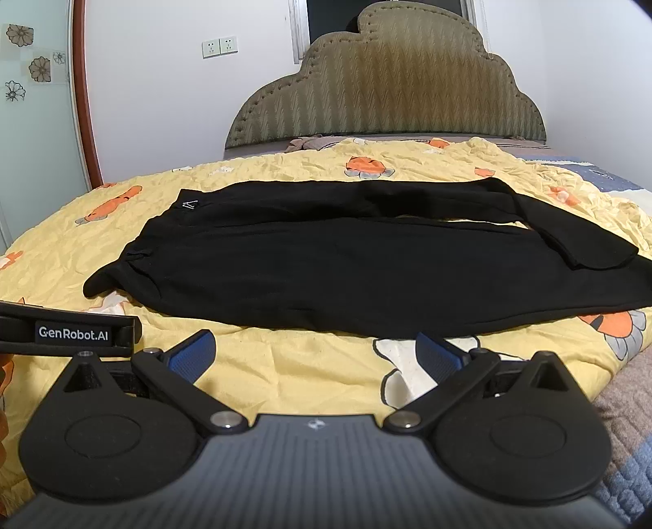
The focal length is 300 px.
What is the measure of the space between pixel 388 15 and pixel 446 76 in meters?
0.492

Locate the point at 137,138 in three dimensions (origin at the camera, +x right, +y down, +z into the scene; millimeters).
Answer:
(-842, -599, 1054)

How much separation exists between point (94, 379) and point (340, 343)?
17.1cm

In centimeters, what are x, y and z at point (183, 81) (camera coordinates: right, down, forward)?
(-64.5, -85.7, 104.6)

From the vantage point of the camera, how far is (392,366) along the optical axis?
0.631 feet

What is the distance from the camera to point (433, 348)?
115mm

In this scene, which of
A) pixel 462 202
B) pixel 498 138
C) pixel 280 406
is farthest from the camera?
pixel 498 138

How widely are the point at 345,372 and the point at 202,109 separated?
135.4 centimetres

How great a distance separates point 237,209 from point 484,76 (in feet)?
6.189

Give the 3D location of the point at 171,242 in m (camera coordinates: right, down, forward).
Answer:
(-0.206, -0.041, 0.360)

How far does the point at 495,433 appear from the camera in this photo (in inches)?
1.94

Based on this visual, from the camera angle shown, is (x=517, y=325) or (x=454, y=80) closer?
(x=517, y=325)

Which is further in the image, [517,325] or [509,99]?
[509,99]

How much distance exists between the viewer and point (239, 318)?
0.794 feet

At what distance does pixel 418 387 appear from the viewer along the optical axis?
0.173 metres

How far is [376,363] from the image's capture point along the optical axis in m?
0.196

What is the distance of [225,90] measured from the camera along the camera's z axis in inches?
44.72

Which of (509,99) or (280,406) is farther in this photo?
(509,99)

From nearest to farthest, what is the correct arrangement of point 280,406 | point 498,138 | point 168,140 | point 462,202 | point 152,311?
point 280,406 < point 152,311 < point 462,202 < point 168,140 < point 498,138

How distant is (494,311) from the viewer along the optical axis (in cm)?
23.4

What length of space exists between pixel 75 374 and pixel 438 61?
1912 mm

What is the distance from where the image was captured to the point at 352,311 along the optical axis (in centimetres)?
24.5

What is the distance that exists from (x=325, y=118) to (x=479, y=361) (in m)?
1.448
